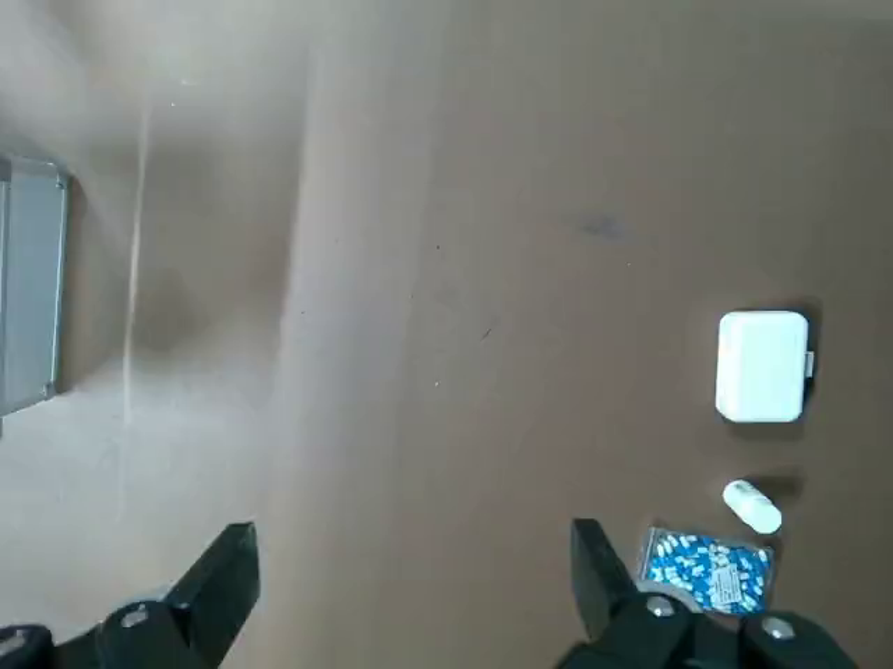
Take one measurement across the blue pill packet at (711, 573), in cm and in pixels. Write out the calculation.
True size ~ 13.9 cm
Edges: (642, 560), (770, 585)
Apparent size = sqrt((770 - 642)**2 + (585 - 560)**2) = 130 px
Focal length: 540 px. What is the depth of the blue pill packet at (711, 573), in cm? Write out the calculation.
Distance from the camera = focal length * true size / apparent size = 540 * 13.9 / 130 = 57.7 cm
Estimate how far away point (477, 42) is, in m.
0.514
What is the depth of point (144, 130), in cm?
53.9
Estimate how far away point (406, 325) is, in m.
0.558
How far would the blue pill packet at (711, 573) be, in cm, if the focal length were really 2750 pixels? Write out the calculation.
Distance from the camera = focal length * true size / apparent size = 2750 * 13.9 / 130 = 294.0 cm
